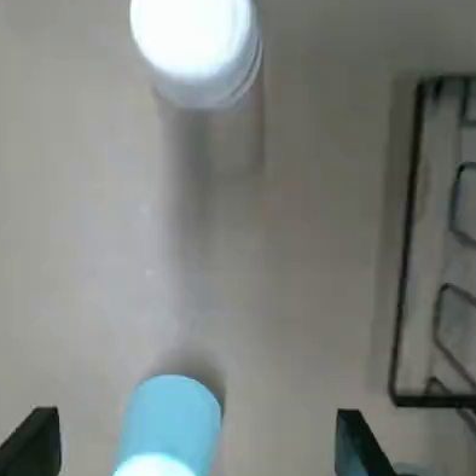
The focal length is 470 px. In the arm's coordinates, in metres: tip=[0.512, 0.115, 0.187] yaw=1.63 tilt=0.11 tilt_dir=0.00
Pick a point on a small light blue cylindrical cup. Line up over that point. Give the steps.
Small light blue cylindrical cup: at (163, 446)
Spot straight below the gripper: (220, 275)
Gap right in the image ~ -0.032 m
Gap up in the image ~ -0.090 m
Image right, in the arm's axes = (cos(yaw), sin(yaw)) = (cos(1.63), sin(1.63)) = (-0.059, 0.998)
Image up, in the arm's axes = (-sin(yaw), cos(yaw)) = (-0.998, -0.059)
Move = gap right * image right + gap up * image up = -0.032 * (-0.059, 0.998) + (-0.090) * (-0.998, -0.059) = (0.092, -0.027) m
Target = tip + move = (0.512, 0.115) + (0.092, -0.027) = (0.604, 0.088) m
Length of the move = sqrt(0.092**2 + (-0.027)**2) = 0.096 m
Already lined up (within 0.02 m)? 0.096 >= 0.02, so no
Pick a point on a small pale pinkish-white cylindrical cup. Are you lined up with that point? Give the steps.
Small pale pinkish-white cylindrical cup: at (195, 27)
Spot straight below the gripper: (220, 275)
Gap right in the image ~ -0.008 m
Gap up in the image ~ 0.143 m
Image right, in the arm's axes = (cos(yaw), sin(yaw)) = (cos(1.63), sin(1.63)) = (-0.059, 0.998)
Image up, in the arm's axes = (-sin(yaw), cos(yaw)) = (-0.998, -0.059)
Move = gap right * image right + gap up * image up = -0.008 * (-0.059, 0.998) + 0.143 * (-0.998, -0.059) = (-0.142, -0.016) m
Target = tip + move = (0.512, 0.115) + (-0.142, -0.016) = (0.370, 0.099) m
Length of the move = sqrt((-0.142)**2 + (-0.016)**2) = 0.143 m
Lined up (within 0.02 m)? 0.143 >= 0.02, so no
